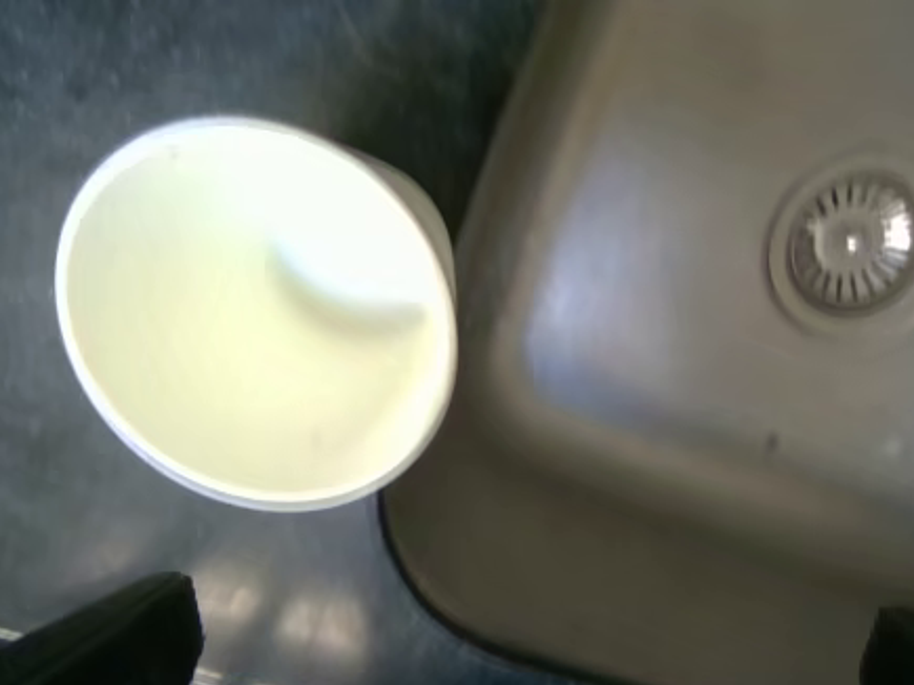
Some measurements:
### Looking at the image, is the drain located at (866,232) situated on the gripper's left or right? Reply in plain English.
To bring the tool in line with the drain located at (866,232), nudge it right.

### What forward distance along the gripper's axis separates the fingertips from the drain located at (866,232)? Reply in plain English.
The along-axis distance from the fingertips to the drain located at (866,232) works out to 5.6 inches.

